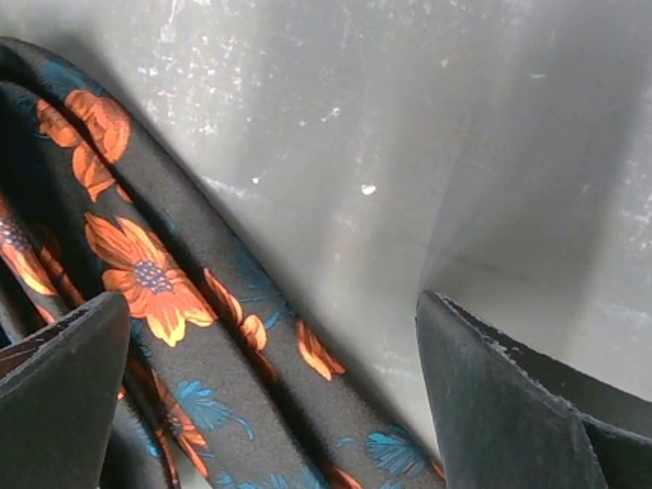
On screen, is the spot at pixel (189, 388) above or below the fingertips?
below
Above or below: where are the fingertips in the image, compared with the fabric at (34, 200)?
below
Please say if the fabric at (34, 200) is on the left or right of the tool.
left
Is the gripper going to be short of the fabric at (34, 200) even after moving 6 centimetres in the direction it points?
no
